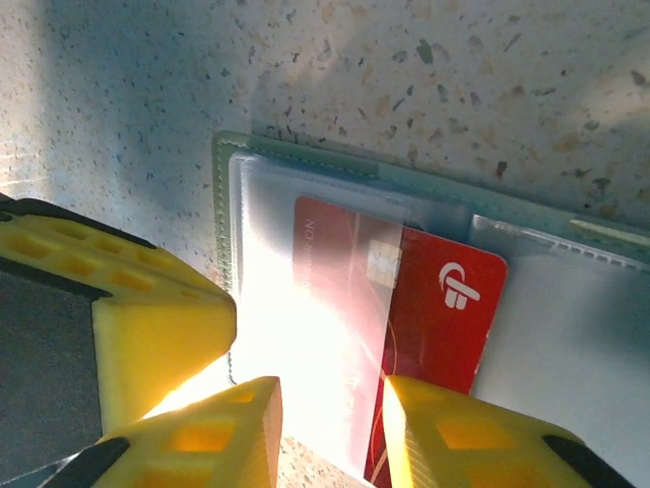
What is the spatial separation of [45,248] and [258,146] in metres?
0.06

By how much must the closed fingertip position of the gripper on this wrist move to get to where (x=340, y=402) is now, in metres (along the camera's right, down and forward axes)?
(0.003, 0.012, 0.028)

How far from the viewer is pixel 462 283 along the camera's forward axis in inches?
3.36

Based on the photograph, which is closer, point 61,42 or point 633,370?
point 633,370

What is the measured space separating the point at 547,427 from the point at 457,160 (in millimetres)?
54

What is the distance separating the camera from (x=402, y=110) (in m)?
0.09

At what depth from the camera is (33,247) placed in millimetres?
94

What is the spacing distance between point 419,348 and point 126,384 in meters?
0.07

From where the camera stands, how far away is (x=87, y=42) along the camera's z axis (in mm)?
171

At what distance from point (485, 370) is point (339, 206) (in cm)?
5.1

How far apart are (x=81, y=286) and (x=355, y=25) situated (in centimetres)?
8.5

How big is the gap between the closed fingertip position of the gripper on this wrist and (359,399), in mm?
26

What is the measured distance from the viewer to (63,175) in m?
0.24

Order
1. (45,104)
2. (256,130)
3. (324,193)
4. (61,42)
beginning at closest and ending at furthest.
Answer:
1. (324,193)
2. (256,130)
3. (61,42)
4. (45,104)

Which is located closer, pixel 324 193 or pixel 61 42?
pixel 324 193

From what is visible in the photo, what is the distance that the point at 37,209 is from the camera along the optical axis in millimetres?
113

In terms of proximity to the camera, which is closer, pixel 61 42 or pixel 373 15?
pixel 373 15

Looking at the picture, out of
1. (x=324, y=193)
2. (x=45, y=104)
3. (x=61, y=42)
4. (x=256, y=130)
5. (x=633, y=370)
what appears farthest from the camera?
(x=45, y=104)

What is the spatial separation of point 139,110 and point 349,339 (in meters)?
0.13

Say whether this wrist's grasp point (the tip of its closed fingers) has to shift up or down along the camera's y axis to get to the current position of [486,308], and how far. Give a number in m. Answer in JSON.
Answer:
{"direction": "up", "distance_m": 0.022}

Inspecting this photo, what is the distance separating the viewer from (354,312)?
106 millimetres

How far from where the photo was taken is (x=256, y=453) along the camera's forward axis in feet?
0.21

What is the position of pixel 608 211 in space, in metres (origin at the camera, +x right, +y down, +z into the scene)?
(0.052, -0.007, 0.072)

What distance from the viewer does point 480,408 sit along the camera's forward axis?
7.2 cm

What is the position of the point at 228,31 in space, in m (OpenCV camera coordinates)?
(-0.029, -0.065, 0.118)

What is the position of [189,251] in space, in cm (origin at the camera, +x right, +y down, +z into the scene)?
(-5.9, 0.1, 17.0)

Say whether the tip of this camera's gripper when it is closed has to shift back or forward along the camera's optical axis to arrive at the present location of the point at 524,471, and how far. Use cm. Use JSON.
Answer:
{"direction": "back", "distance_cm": 3.6}
